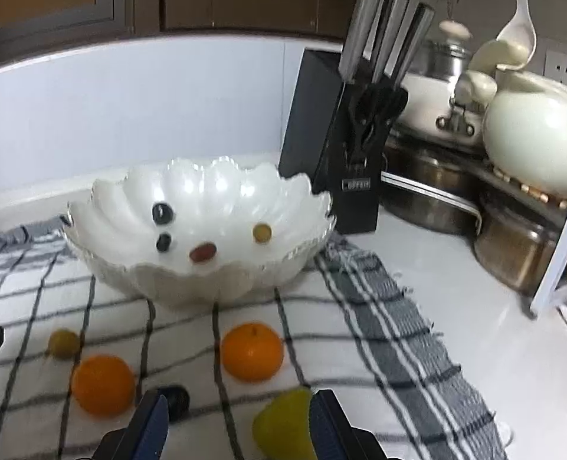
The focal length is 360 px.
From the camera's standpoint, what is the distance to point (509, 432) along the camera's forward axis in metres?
0.213

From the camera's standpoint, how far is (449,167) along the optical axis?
0.469 meters

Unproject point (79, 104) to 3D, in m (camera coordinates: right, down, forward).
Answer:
(-0.275, -0.192, 0.436)

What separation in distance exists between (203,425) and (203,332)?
0.093 meters

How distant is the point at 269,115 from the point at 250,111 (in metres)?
0.032

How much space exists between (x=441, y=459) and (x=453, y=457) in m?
0.011

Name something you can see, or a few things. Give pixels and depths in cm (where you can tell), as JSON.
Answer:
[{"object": "green fruit", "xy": [284, 434], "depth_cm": 17.8}, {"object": "checked cloth", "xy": [375, 308], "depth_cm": 34.1}, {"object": "small yellow fruit", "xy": [64, 344], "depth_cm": 24.1}, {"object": "dark plum", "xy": [177, 400], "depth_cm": 20.8}, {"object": "cream pot", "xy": [540, 137]}, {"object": "black knife block", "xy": [343, 143], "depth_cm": 42.7}]

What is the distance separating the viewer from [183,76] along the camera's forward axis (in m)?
0.484

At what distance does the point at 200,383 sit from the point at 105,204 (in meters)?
0.270

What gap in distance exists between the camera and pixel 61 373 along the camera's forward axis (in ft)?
0.763

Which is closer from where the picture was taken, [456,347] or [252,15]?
[456,347]

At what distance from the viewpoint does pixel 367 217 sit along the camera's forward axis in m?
0.477

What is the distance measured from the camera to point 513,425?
222mm

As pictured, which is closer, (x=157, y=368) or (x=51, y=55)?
(x=157, y=368)

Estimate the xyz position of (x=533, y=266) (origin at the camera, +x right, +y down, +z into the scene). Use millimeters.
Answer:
(315, 28, 377)

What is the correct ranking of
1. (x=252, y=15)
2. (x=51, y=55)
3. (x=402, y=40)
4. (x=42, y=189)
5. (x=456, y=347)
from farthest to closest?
1. (x=252, y=15)
2. (x=42, y=189)
3. (x=51, y=55)
4. (x=402, y=40)
5. (x=456, y=347)

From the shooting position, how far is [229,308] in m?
0.323

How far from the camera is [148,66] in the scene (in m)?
0.456
